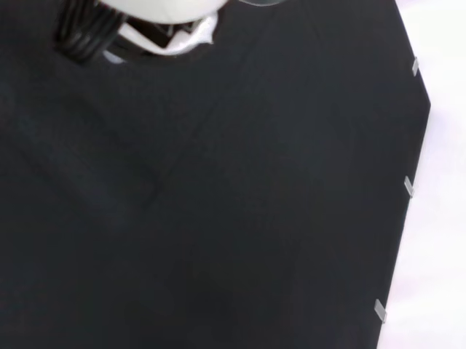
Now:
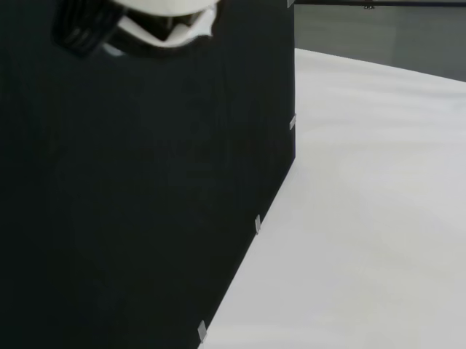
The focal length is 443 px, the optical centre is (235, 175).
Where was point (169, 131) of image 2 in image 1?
[277, 113]
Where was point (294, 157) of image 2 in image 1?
[429, 104]
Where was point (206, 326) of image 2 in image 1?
[383, 305]
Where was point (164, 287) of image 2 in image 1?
[323, 271]
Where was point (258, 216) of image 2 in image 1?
[406, 178]
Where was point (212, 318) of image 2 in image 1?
[388, 295]
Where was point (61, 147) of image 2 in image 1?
[177, 156]
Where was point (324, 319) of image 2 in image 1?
out of view
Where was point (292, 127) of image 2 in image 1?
[416, 73]
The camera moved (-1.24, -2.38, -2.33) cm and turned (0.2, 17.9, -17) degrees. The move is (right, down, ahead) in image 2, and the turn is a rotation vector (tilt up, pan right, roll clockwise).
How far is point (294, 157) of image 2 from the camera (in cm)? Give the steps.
Match in image 1: (429, 104)
Lens distortion: small
With the camera's turn undone = (429, 104) rotated by (-0.2, -17.9, 17) degrees = (292, 147)
Parallax in y = 147 − 157 = -10 px
Pixels from centre = 147 − 175 = -28 px
Depth = (focal length × move down − pixels from centre × move ahead) ÷ parallax = (443 × (-2.38) − (-28) × (-2.33)) ÷ (-10) = (-1054.34 − 65.24) ÷ (-10) = -1119.58 ÷ (-10) = 112.0 cm
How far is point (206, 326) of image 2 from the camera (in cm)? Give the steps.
Match in image 1: (383, 305)
Lens distortion: small
With the camera's turn undone = (383, 305) rotated by (-0.2, -17.9, 17) degrees = (199, 318)
Parallax in y = 318 − 326 = -8 px, too small to triangulate
Estimated depth ≈ 78.4 cm
